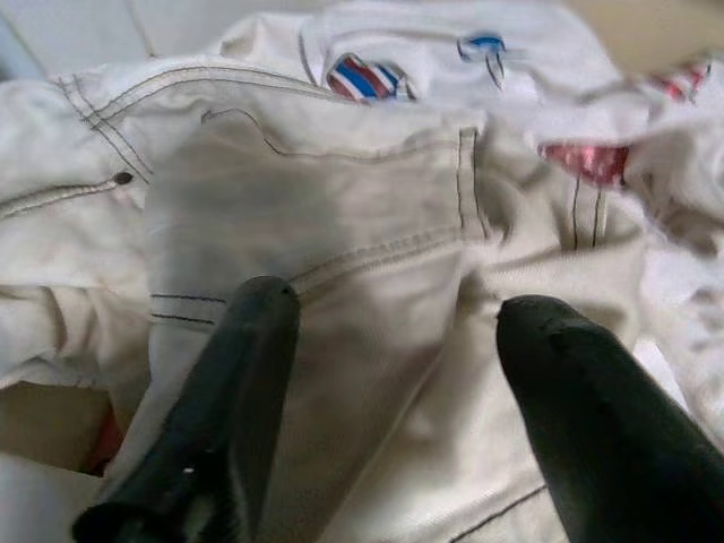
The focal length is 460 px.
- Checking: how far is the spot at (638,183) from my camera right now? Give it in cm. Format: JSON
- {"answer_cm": 19.7}
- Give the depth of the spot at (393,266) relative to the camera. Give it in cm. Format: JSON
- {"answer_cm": 13.6}
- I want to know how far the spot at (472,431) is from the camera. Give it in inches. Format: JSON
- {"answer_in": 4.1}
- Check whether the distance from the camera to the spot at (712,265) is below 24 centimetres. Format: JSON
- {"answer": true}
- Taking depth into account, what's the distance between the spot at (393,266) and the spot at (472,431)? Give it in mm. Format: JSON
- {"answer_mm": 52}
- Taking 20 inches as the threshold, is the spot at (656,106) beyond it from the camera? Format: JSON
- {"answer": false}
